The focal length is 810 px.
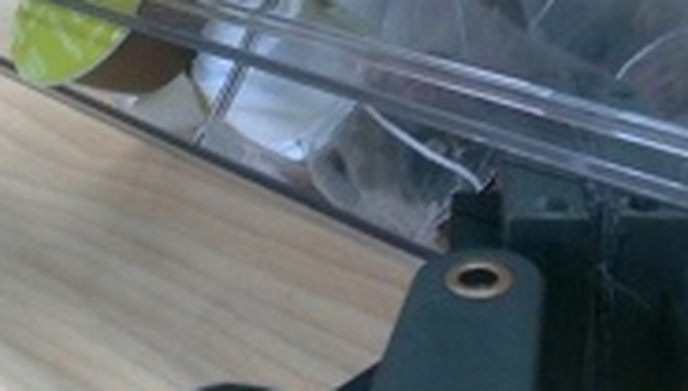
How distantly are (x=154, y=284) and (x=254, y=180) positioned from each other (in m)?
0.116

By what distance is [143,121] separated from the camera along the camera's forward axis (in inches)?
7.85

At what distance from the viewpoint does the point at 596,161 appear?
87 mm

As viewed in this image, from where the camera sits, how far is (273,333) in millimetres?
244

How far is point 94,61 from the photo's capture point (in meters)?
0.211

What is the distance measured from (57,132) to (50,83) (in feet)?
0.468

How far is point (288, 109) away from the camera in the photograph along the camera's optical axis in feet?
0.668

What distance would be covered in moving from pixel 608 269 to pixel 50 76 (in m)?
0.175

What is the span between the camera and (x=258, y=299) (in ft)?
0.836

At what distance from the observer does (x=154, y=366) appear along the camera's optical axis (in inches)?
9.88

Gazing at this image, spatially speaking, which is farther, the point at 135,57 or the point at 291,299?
the point at 291,299

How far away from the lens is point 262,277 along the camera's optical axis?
0.856 ft

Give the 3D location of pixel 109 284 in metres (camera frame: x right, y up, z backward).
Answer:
(-0.072, -0.027, -0.281)

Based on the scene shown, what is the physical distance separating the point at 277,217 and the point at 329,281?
0.037m

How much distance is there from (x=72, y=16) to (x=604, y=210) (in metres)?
0.175

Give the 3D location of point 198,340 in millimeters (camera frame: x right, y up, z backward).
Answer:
(-40, -41, -252)

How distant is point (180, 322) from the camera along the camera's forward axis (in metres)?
0.260

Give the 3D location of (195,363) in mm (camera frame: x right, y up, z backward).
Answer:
(-40, -46, -246)

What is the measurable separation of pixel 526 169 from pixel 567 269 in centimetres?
1.5
